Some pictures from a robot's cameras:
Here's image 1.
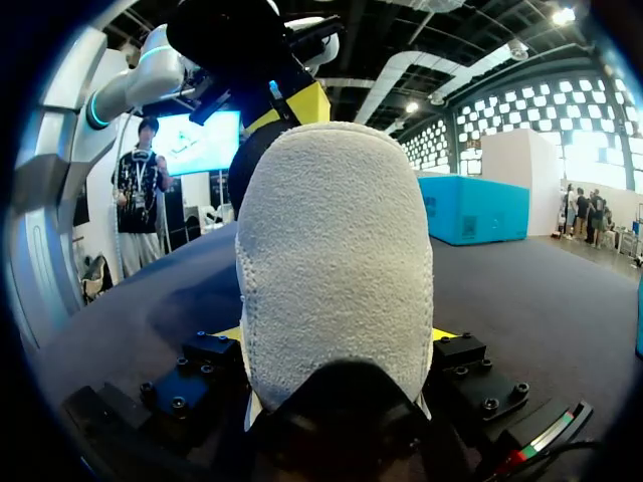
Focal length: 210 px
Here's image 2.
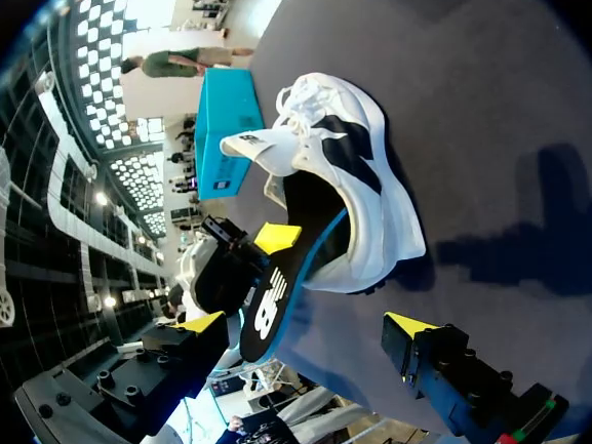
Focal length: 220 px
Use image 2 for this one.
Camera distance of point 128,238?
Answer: approximately 570.7 centimetres
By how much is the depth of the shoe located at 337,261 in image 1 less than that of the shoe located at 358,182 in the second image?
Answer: 11.8 centimetres
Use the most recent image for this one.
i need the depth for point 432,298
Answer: approximately 18.6 centimetres
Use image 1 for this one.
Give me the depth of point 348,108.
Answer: approximately 600.7 centimetres
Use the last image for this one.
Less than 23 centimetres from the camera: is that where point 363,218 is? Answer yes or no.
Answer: yes
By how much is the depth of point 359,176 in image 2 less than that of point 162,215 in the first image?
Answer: 149.6 centimetres
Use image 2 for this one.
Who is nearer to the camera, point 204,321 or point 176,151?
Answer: point 204,321
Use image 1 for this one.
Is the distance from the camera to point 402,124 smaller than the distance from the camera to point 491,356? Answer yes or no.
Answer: no
